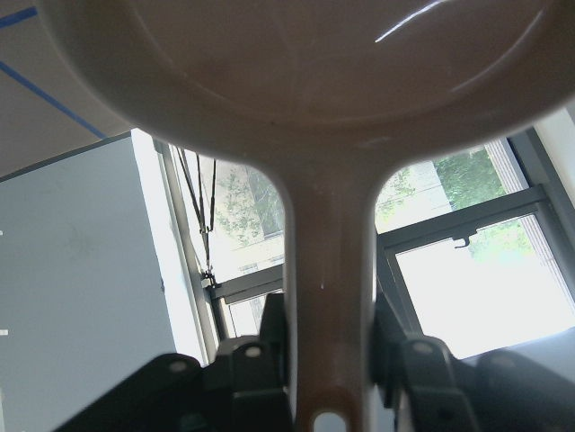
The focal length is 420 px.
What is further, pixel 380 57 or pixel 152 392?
pixel 380 57

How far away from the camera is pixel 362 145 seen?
0.139 meters

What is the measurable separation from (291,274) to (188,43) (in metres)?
0.097

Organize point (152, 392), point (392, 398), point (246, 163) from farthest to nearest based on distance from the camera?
point (246, 163) → point (392, 398) → point (152, 392)

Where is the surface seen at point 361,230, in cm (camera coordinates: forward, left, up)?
(13.1, -2.2, -0.5)

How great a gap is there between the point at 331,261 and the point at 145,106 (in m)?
0.083

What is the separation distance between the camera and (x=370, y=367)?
0.128 metres

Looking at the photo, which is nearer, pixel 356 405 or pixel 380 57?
pixel 356 405

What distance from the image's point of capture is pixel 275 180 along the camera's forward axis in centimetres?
13.7

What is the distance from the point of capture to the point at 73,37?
136mm

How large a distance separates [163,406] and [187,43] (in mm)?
127

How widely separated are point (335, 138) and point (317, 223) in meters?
0.032

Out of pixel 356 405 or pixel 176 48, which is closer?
pixel 356 405

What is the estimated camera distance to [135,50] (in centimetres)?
15.1

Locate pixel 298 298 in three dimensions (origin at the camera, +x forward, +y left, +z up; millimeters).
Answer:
(128, -2, -26)

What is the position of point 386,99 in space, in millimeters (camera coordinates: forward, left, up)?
(159, -36, 44)

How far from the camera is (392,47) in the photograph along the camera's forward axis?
0.526 ft

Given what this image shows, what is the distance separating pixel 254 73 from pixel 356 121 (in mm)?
44

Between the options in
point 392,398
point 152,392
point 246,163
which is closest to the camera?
point 152,392

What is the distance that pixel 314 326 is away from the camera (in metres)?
0.127

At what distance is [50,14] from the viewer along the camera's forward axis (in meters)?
0.132

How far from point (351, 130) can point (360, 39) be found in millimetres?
40

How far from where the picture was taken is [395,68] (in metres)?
0.160
